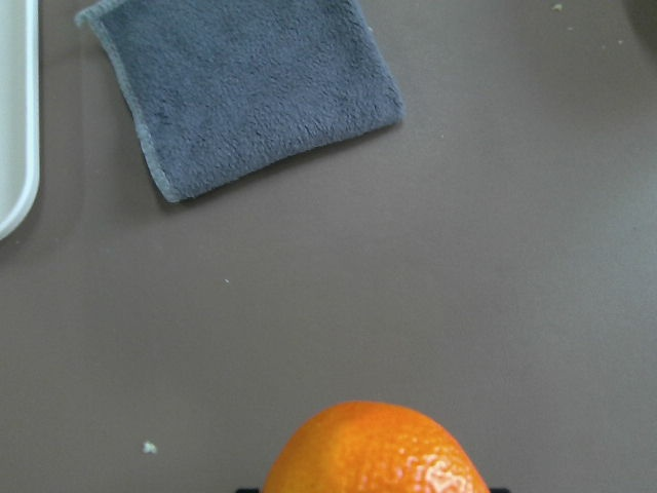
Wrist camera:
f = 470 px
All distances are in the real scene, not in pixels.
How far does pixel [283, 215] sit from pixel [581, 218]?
13.1 cm.
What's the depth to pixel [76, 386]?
19.9 cm.
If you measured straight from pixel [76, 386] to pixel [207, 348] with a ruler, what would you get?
5.7 cm.
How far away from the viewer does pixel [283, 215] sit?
21.1 cm.
